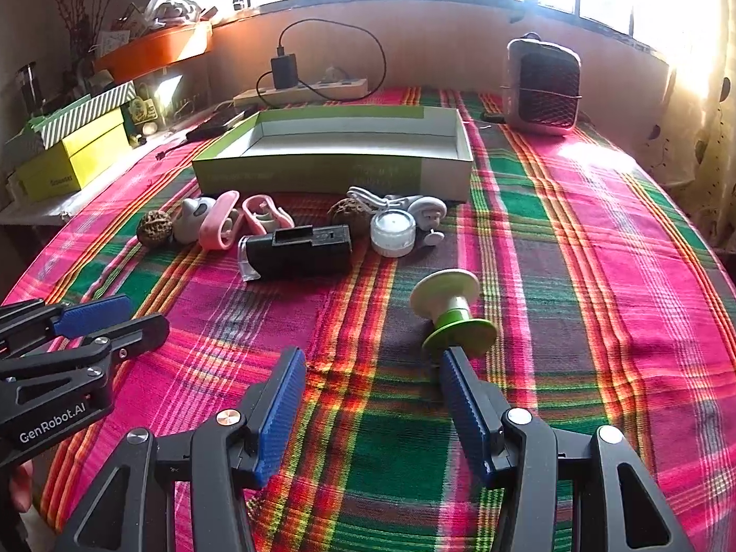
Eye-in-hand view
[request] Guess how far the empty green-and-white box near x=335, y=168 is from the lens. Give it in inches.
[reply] 9.3 inches from the camera.
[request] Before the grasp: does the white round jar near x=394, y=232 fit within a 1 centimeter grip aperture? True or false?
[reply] false
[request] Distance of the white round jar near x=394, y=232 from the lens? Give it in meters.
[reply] Somewhere near 0.187 meters.
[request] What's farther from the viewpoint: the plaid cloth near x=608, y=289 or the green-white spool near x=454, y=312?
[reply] The farther one is the plaid cloth.
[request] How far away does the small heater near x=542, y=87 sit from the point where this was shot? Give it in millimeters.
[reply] Close to 322 millimeters.
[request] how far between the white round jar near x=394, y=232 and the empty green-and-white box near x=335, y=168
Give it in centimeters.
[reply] Approximately 8.5 centimeters.
